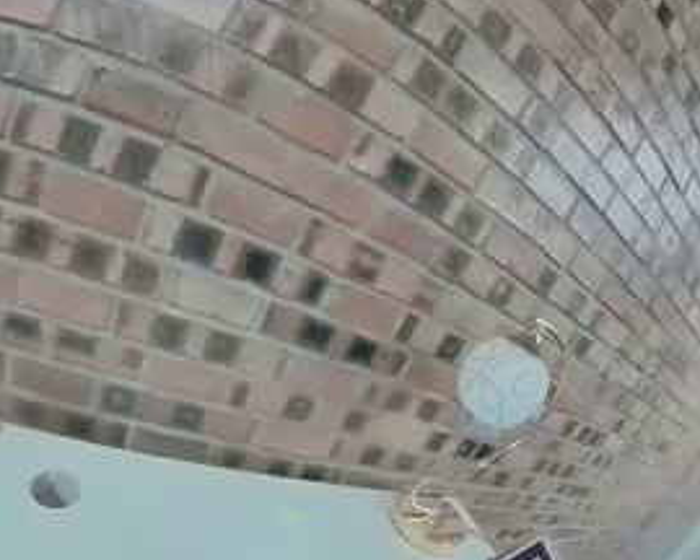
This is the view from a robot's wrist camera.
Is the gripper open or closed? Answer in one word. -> Unseen
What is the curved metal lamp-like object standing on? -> It is standing on a white surface.
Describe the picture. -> A tilted, wide-angle view shows a patterned brick wall behind a white surface with a round hole and a curved gold-coloured stand holding a pale round shade.
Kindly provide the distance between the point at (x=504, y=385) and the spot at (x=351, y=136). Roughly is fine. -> approximately 15 inches
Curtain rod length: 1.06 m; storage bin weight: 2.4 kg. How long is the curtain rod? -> 1.06 m
